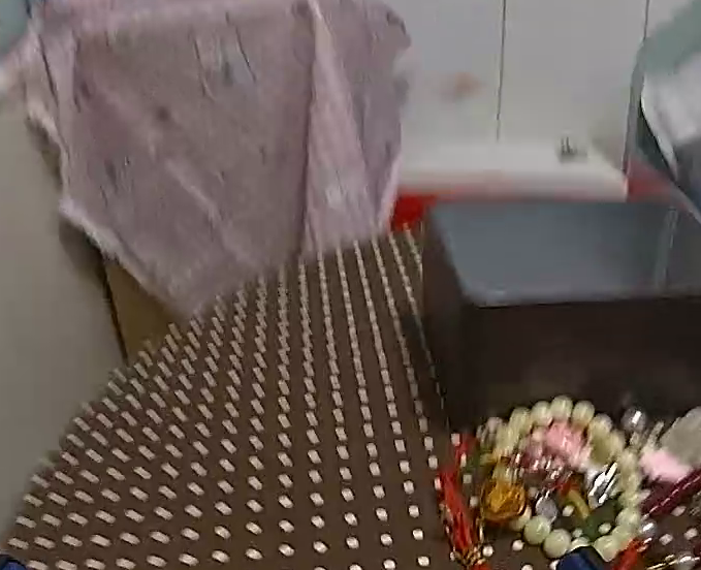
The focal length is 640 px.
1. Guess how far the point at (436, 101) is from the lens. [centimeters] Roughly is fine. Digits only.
165
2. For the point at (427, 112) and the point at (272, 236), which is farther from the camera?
point at (427, 112)
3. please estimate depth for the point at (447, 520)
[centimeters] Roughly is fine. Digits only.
21
